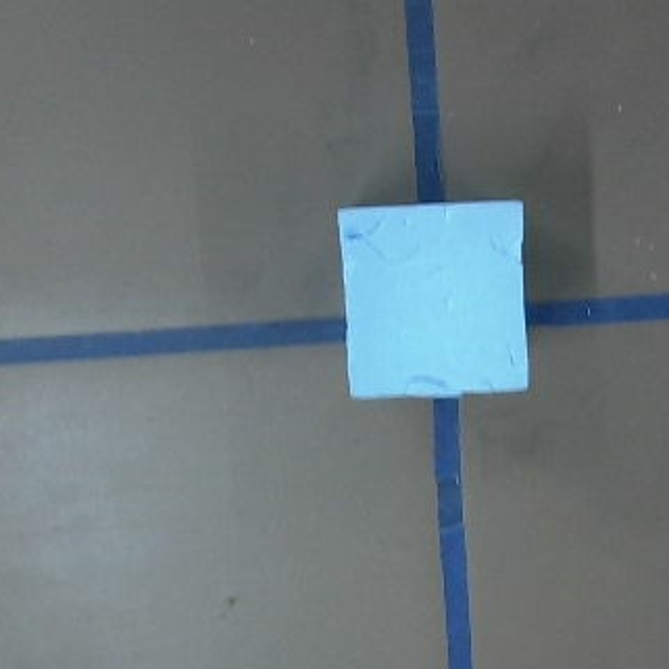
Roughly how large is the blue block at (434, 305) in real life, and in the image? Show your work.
Actual size ≈ 6.2 cm
Edges: (430, 204), (438, 396)
Size in pixels = √((438 − 430)² + (396 − 204)²) = 192 px
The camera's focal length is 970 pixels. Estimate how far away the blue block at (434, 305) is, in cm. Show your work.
Depth = focal length × actual size / size in pixels = 970 × 6.2 / 192 = 31.3 cm
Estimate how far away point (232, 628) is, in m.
0.402
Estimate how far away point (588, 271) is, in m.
0.367
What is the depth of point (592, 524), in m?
0.393
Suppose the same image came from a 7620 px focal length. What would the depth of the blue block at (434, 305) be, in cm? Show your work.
Depth = focal length × actual size / size in pixels = 7620 × 6.2 / 192 = 246.1 cm
